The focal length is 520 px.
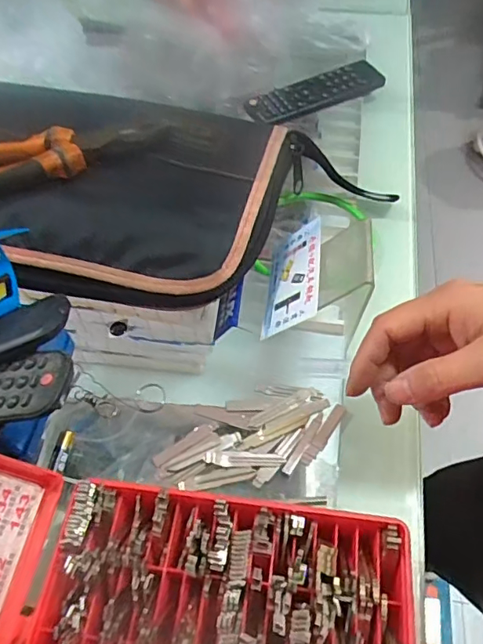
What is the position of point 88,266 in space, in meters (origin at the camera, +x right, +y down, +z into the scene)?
(-0.109, -0.039, 0.367)

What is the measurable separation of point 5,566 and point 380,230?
37.8 centimetres

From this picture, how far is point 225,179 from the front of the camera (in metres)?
0.402

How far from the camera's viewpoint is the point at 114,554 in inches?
10.65

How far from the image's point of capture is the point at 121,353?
0.701m

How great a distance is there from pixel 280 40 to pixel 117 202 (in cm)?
25.6

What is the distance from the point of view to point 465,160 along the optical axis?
1662 mm

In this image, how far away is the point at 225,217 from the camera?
0.387 m

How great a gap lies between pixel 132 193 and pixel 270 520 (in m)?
0.251

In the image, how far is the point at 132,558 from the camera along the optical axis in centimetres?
26.6

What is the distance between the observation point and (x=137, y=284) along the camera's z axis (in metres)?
0.364

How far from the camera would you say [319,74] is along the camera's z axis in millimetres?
529

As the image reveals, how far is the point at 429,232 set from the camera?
163.4 cm

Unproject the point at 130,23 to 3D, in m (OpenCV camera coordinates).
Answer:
(-0.108, -0.292, 0.506)

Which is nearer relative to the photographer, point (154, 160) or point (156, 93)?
point (154, 160)

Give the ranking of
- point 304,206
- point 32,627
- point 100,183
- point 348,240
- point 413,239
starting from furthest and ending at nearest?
point 304,206
point 413,239
point 100,183
point 348,240
point 32,627

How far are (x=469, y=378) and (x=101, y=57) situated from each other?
48.6cm

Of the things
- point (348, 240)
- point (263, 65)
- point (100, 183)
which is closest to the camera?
point (348, 240)

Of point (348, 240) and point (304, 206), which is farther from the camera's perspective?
point (304, 206)

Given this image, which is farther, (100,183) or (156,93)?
(156,93)

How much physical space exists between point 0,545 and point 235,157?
1.024 ft

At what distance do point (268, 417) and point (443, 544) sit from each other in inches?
13.02

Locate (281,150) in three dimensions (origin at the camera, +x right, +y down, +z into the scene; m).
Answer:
(0.034, -0.143, 0.431)
